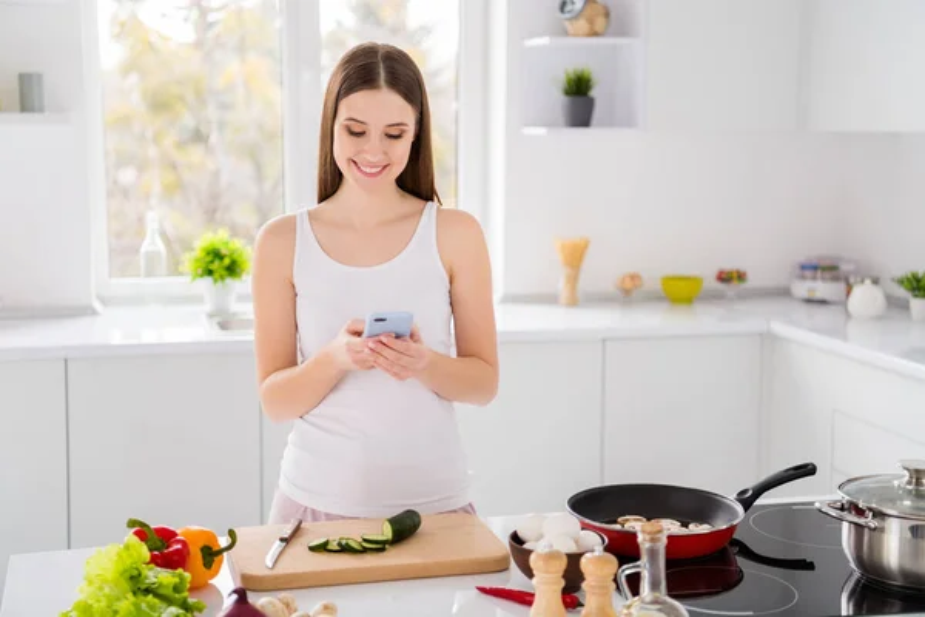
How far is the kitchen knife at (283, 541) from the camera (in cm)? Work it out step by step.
Edge pixels: (298, 519), (265, 567)
Real size parallel to the image plane ≈ 7.9 cm
Size in the image = sqrt((298 - 265)^2 + (567 - 519)^2) = 58 px
Focal length ≈ 1290 px
Distance = focal length * real size / size in the image = 1290 * 7.9 / 58 = 175.7 cm
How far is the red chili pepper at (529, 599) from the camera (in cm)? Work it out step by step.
Edge pixels: (480, 593), (582, 603)
Real size parallel to the image plane ≈ 12.7 cm
Size in the image = sqrt((582 - 480)^2 + (603 - 593)^2) = 102 px
Distance = focal length * real size / size in the image = 1290 * 12.7 / 102 = 160.6 cm
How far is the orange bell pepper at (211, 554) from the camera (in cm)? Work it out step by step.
Edge pixels: (197, 526), (197, 590)
Real size parallel to the image plane ≈ 8.1 cm
Size in the image = 590 - 526 = 64 px
Distance = focal length * real size / size in the image = 1290 * 8.1 / 64 = 163.3 cm
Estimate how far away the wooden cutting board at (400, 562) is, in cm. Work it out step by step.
Edge pixels: (228, 560), (501, 540)
Real size parallel to the image plane ≈ 36.5 cm
Size in the image = sqrt((501 - 228)^2 + (560 - 540)^2) = 274 px
Distance = focal length * real size / size in the image = 1290 * 36.5 / 274 = 171.8 cm
